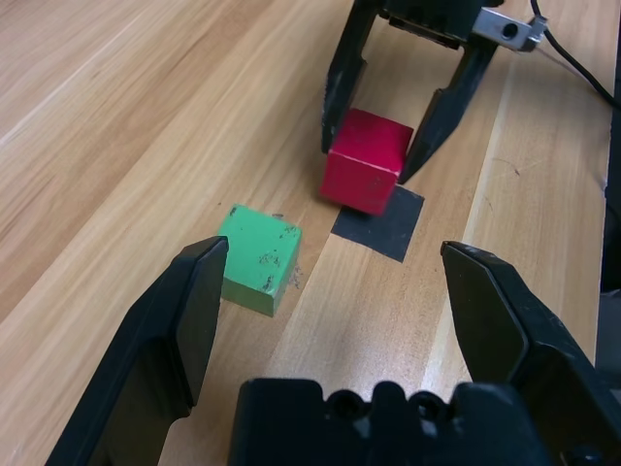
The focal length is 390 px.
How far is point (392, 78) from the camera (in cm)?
30.4
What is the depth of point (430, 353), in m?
0.208
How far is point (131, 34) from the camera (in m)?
0.300
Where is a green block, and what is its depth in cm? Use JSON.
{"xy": [258, 258], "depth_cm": 18.5}
